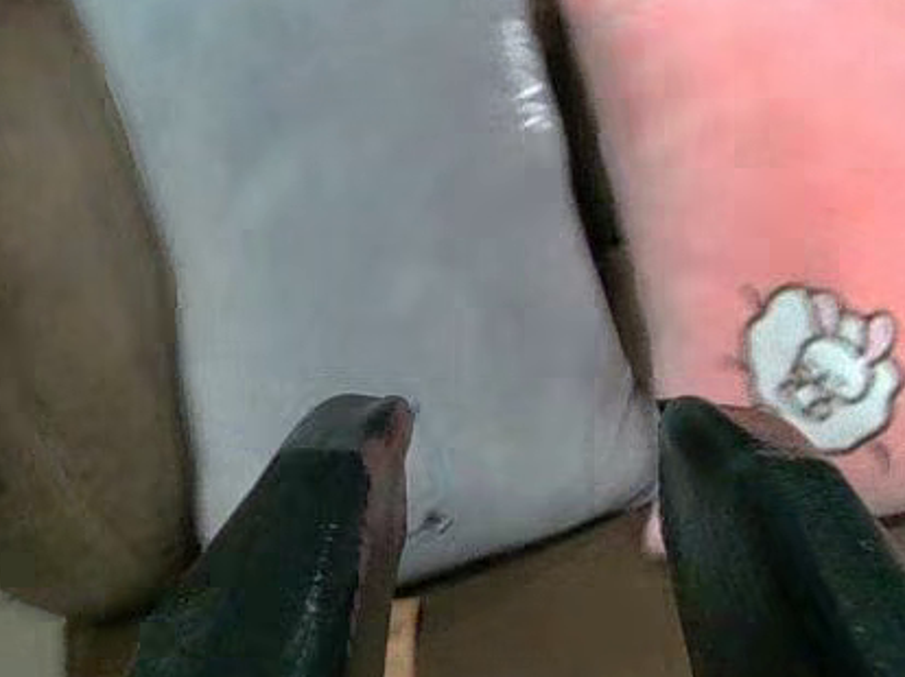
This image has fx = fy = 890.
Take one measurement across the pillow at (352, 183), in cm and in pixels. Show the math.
Real size ≈ 21.5 cm
Edges: (161, 234), (559, 130)
Size in pixels = sqrt((559 - 161)^2 + (234 - 130)^2) = 411 px
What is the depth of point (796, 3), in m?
0.518
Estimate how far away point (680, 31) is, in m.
0.530
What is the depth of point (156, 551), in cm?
48.5
